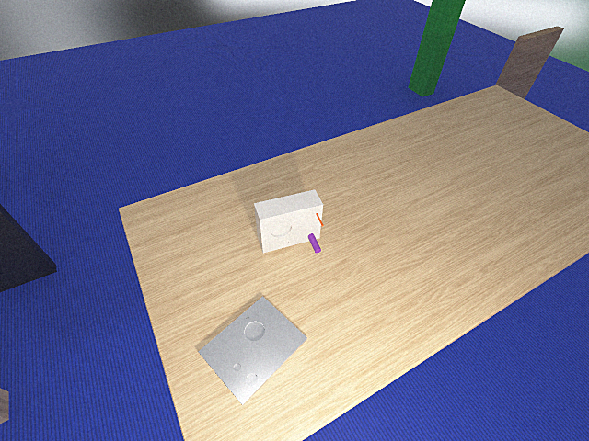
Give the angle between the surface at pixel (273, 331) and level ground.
Approximately 0 deg

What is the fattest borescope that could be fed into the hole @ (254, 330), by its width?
Approximately 0.046 m

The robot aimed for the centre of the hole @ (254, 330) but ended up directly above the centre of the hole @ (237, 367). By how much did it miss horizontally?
Approximately 0.083 m

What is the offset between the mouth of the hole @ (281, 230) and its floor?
Approximately 0.007 m

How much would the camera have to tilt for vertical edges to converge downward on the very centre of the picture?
Approximately 41 deg

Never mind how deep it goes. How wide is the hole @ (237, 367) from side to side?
Approximately 0.016 m

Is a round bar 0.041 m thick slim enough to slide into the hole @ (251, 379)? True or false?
False

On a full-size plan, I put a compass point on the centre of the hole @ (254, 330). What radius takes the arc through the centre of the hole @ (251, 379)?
Approximately 0.101 m

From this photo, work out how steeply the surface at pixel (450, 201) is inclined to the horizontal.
Approximately 0 deg

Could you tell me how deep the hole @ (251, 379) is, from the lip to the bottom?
Approximately 0.006 m

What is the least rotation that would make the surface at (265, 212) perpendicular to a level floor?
Approximately 89 deg

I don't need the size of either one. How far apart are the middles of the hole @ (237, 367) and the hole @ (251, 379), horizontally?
Approximately 0.040 m

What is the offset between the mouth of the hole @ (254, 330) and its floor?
Approximately 0.006 m

